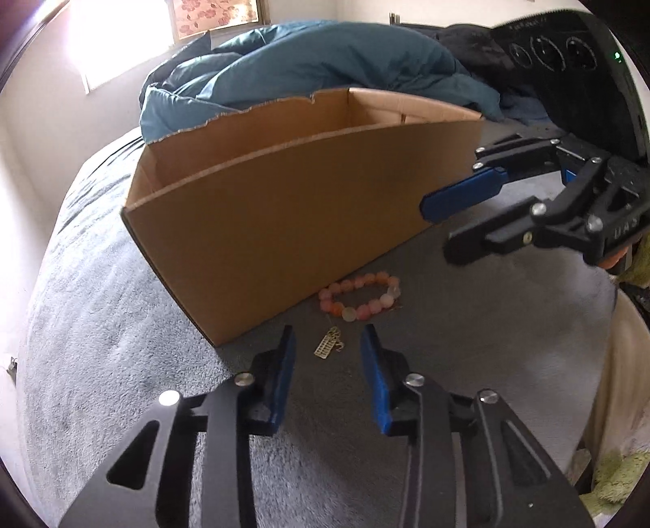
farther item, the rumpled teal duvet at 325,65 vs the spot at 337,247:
The rumpled teal duvet at 325,65
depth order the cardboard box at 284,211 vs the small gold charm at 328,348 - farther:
The small gold charm
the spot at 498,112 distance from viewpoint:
59 cm
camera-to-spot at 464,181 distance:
12 cm
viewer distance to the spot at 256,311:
16 cm
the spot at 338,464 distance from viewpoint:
10 cm
